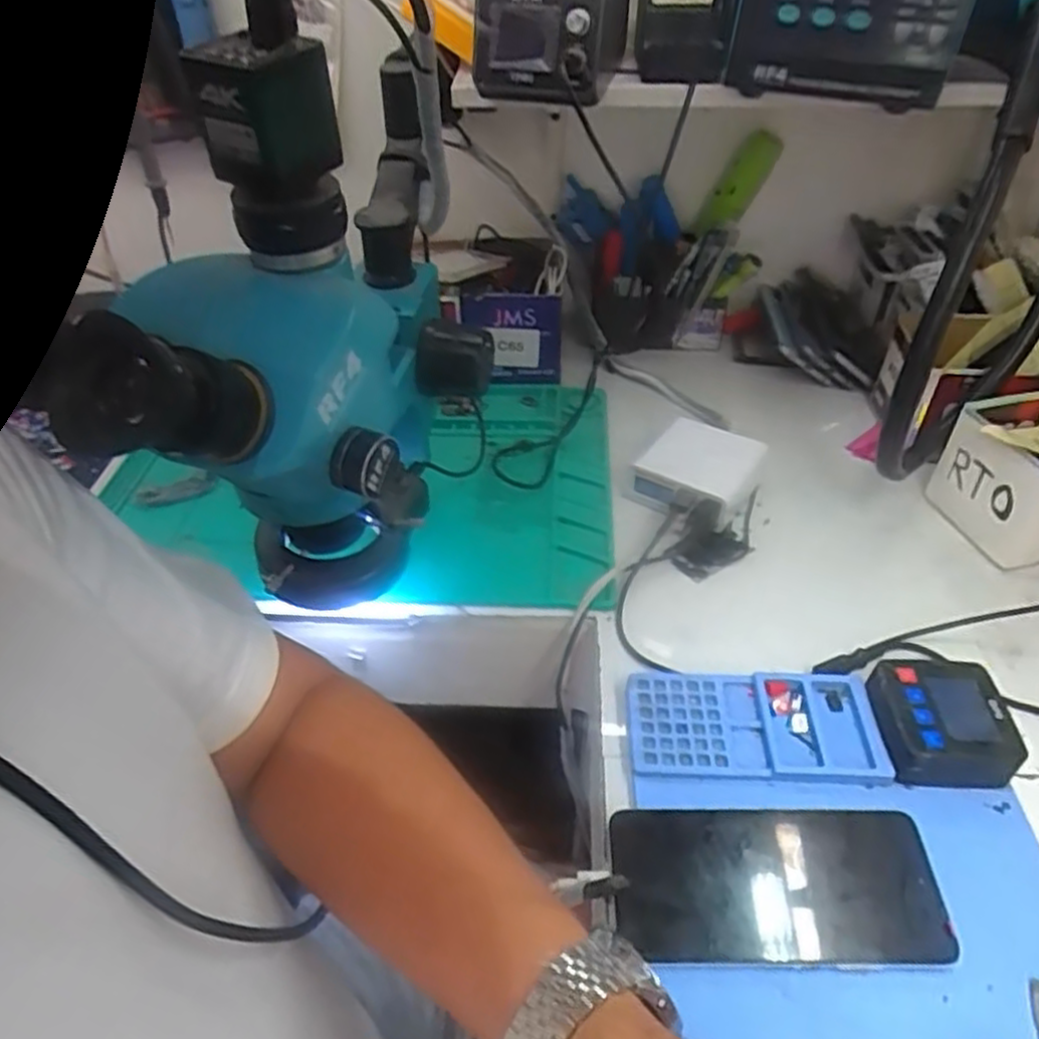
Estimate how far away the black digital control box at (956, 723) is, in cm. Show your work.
Endpoints: (875, 721), (1014, 722)
True size ≈ 8.4 cm
Size in the image = √((1014 − 875)² + (722 − 721)²) = 139 px
Focal length ≈ 740 px
Distance = focal length × true size / size in the image = 740 × 8.4 / 139 = 44.7 cm
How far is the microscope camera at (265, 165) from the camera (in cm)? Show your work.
Endpoints: (233, 35), (298, 267)
True size ≈ 11.1 cm
Size in the image = √((298 − 233)² + (267 − 35)²) = 241 px
Distance = focal length × true size / size in the image = 740 × 11.1 / 241 = 34.1 cm
